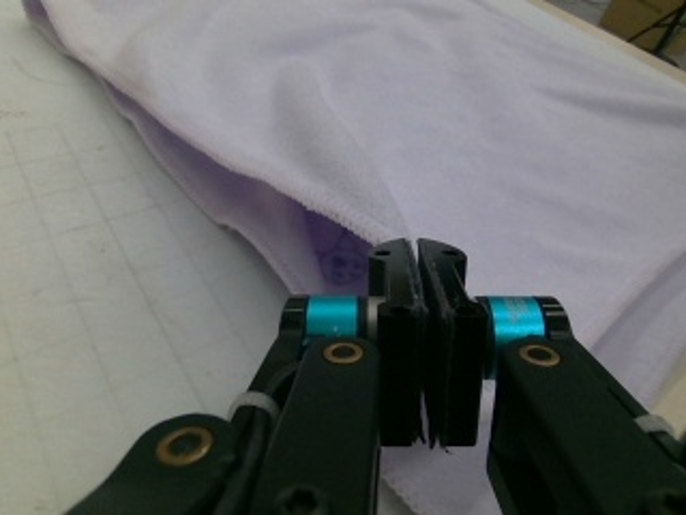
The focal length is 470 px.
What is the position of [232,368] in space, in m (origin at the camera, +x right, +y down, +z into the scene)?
(-0.035, 0.036, 0.152)

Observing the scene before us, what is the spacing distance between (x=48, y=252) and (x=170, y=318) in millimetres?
54

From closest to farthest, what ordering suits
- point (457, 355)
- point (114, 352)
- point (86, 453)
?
point (457, 355) → point (86, 453) → point (114, 352)

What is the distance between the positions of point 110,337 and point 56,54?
0.197 metres

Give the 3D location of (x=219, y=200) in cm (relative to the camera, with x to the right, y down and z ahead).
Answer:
(-5.0, -2.3, 19.3)

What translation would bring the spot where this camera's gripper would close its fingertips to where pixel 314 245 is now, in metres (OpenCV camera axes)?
(-0.025, -0.012, 0.049)

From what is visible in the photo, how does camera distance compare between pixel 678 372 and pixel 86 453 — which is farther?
pixel 678 372

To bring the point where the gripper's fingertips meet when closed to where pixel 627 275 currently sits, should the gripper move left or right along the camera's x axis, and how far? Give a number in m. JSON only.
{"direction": "right", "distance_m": 0.100}

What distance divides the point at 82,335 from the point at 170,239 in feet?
0.161

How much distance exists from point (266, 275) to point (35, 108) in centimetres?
15.0

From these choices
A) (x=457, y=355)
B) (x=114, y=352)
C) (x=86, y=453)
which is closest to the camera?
(x=457, y=355)

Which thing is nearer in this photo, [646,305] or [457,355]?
[457,355]

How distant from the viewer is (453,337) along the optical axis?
77 mm

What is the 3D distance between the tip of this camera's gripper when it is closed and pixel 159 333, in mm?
89

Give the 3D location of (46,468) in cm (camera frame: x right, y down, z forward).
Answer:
(-7.7, 5.5, 12.5)

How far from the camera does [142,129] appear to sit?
224mm

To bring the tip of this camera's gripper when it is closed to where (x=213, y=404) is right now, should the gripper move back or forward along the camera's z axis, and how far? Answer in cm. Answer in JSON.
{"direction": "forward", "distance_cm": 3.0}

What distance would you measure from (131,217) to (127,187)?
19 mm

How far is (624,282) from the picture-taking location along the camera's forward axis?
183 mm

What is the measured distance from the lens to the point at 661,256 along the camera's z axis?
0.655 ft

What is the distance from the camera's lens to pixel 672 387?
168 millimetres

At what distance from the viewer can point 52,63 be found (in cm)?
25.9

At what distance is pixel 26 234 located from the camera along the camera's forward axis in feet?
0.578

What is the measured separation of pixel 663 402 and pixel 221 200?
18.6cm

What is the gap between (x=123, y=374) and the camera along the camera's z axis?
14.5cm

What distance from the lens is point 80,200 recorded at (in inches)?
7.58

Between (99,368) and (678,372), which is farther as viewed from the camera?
(678,372)
